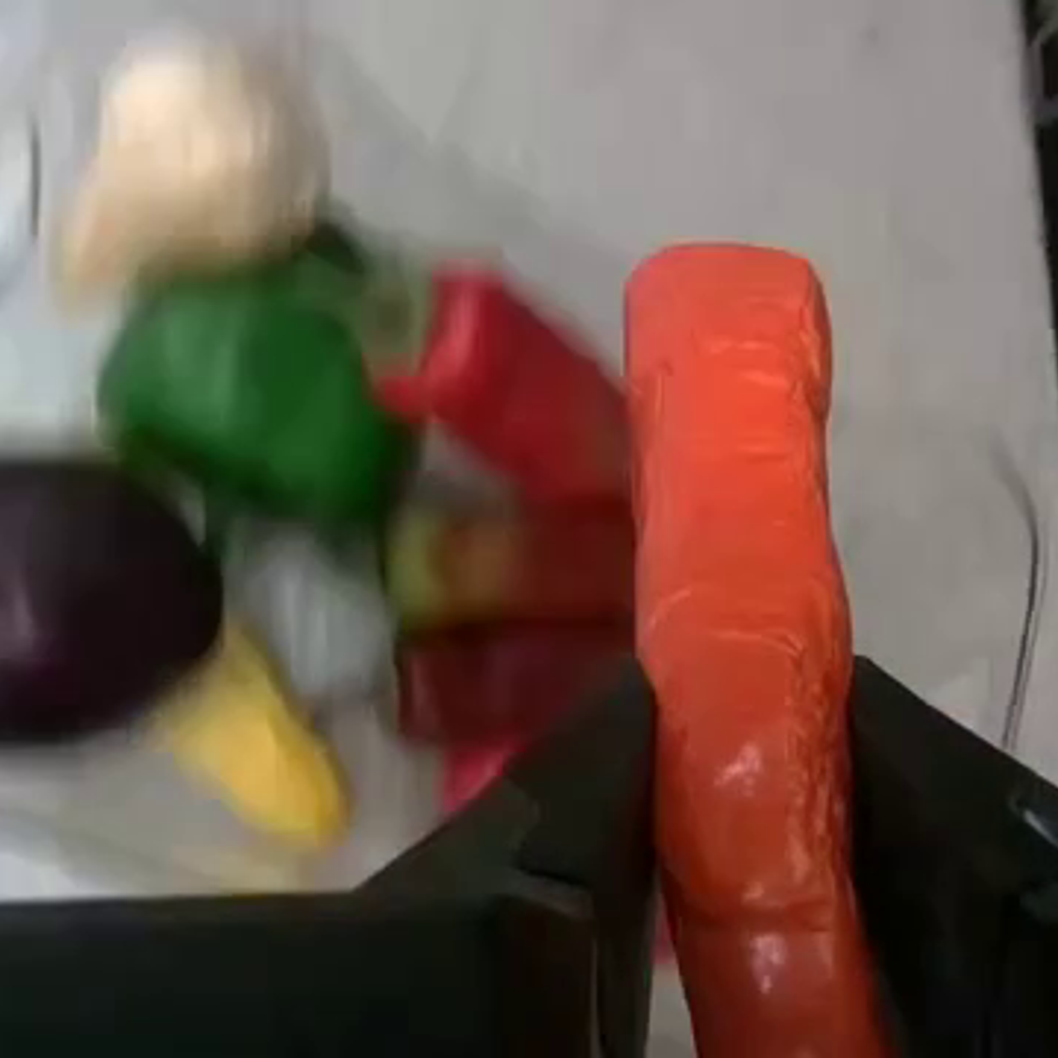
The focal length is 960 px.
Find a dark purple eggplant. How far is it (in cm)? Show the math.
Pixel: (13, 589)
Endpoints: (15, 458), (22, 746)
Apparent span = sqrt((22 - 15)^2 + (746 - 458)^2) = 288 px
Actual span ≈ 5.8 cm
Distance = focal length * actual span / apparent span = 960 * 5.8 / 288 = 19.3 cm
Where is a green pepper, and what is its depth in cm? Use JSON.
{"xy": [248, 383], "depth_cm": 21.7}
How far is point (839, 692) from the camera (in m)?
0.092
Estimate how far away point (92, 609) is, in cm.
18.8
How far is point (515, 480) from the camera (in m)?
0.247
